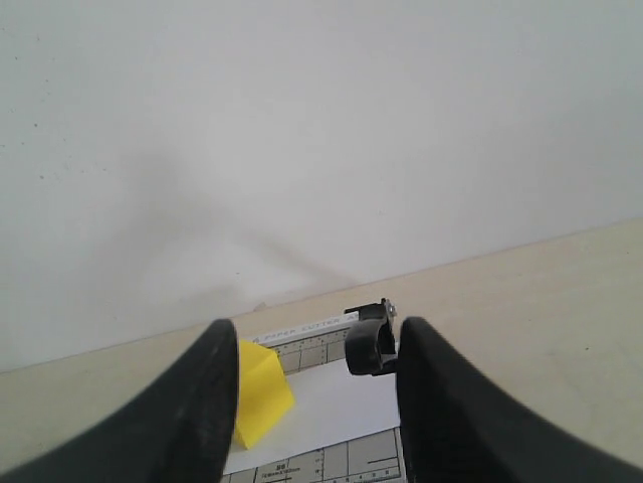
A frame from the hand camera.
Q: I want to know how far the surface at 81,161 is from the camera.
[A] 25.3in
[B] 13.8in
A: A
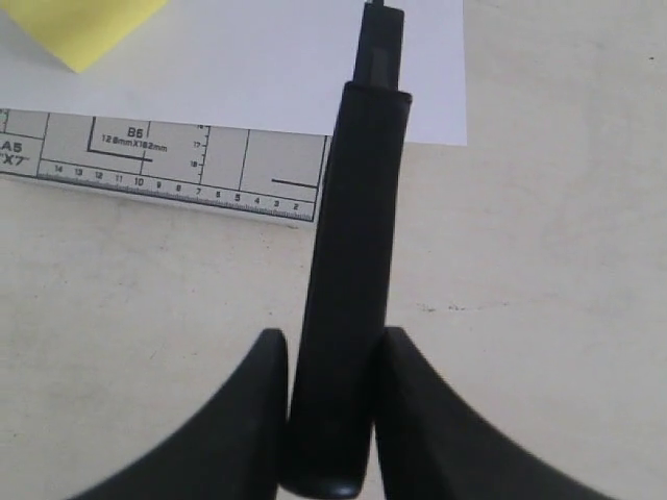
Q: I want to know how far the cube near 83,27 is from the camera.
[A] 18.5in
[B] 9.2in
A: B
